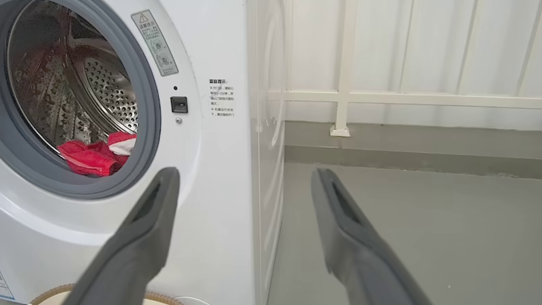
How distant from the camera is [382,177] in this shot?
125.2cm

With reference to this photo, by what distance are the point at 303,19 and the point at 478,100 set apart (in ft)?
2.366

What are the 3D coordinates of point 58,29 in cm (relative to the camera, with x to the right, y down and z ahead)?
(-52.3, -30.3, 76.6)

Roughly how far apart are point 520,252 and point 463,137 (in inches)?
23.68

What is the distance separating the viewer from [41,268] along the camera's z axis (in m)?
0.597

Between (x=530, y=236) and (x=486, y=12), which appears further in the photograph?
(x=486, y=12)

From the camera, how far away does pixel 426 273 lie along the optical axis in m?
0.820

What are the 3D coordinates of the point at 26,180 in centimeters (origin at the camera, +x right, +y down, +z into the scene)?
(-42.3, 4.9, 53.2)

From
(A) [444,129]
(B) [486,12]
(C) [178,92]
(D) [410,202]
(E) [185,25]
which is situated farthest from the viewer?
(A) [444,129]

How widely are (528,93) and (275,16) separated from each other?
3.854 ft

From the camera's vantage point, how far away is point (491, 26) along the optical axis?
1.268 metres

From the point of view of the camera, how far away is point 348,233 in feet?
0.284

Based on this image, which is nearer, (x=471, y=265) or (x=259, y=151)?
(x=259, y=151)

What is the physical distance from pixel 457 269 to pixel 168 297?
678 mm

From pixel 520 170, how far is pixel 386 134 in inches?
18.04

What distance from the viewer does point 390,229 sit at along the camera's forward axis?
3.199 ft

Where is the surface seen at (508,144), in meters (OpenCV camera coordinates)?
(0.878, -0.031, 1.324)

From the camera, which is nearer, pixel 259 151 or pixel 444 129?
pixel 259 151

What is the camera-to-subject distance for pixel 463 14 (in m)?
1.282

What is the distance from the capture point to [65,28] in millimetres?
774

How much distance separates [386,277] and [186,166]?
427mm

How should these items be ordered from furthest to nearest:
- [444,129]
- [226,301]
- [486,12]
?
[444,129]
[486,12]
[226,301]

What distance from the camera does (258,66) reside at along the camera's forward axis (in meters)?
0.437
